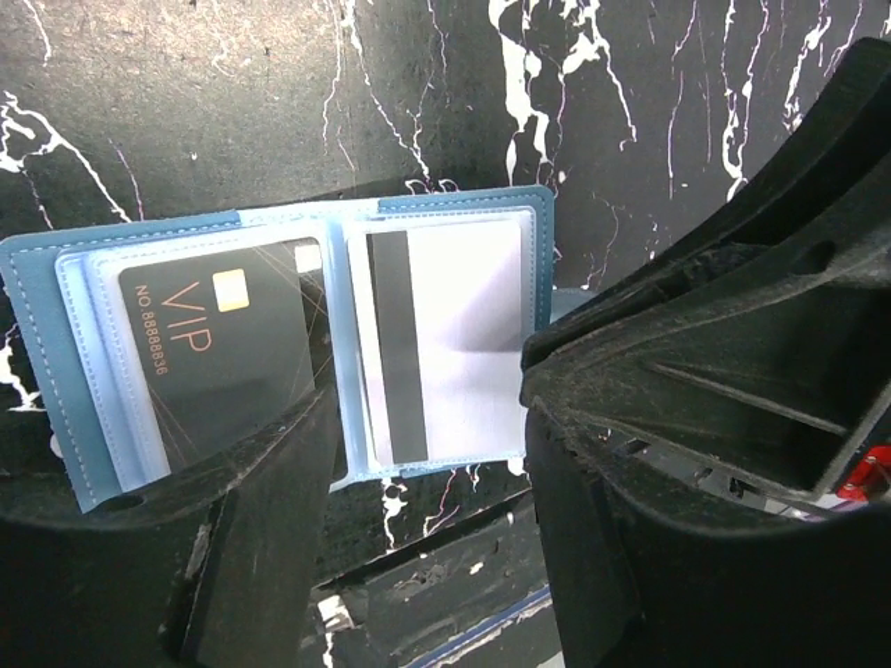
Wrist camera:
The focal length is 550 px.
For it to be horizontally centred in the picture, the card holder at (146,319) would have to travel to the right.
The gripper backs away from the black VIP credit card at (230,323) by moving to the right.
